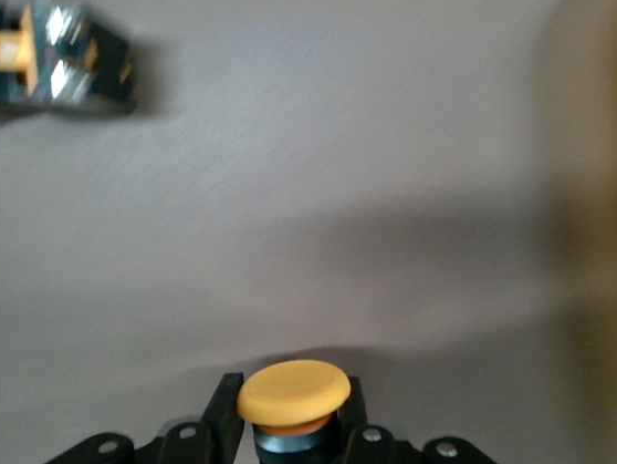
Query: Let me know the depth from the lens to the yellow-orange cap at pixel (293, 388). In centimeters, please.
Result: 14
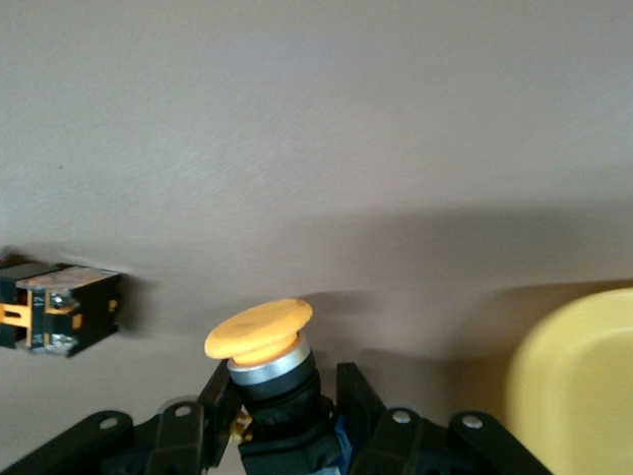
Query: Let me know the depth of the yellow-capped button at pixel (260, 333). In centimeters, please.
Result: 13
